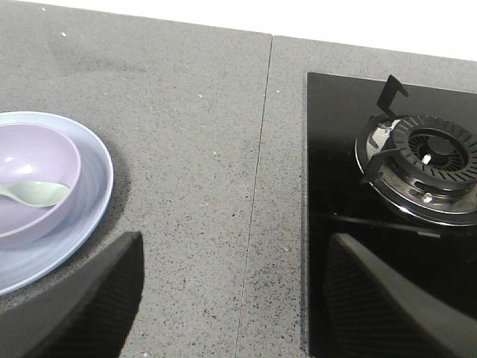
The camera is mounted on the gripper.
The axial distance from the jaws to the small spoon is 0.233 metres.
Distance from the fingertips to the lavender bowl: 0.347 metres.
